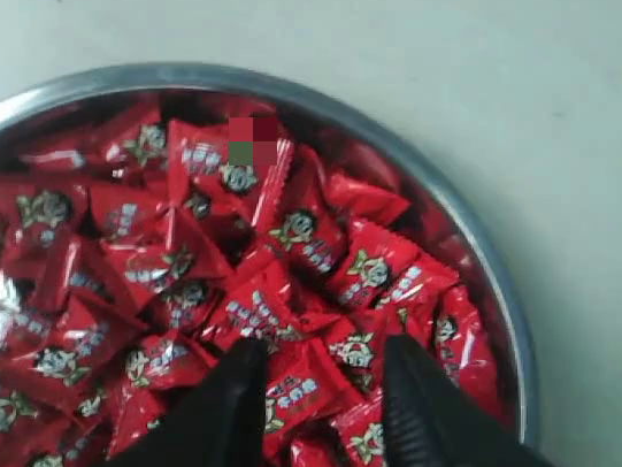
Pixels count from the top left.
> Estimate the camera's range to the surface at [416, 419]. (in mm) Tell me briefly.
95 mm.
> Which of these two is further from the camera: the surface at [64, 236], the surface at [437, 110]? Answer in a sentence.
My answer is the surface at [437, 110].
> Tell me which of the surface at [389, 237] and the surface at [231, 357] sits nearer to the lens. Answer in a sentence.
It's the surface at [231, 357].
> Please report the distance between the lens and the surface at [251, 282]. (in mm) Answer in a sentence.
The depth is 201 mm.
> From this vantage point, how far off is the surface at [423, 445]? (in mm) Tell me briefly.
Depth: 91 mm.
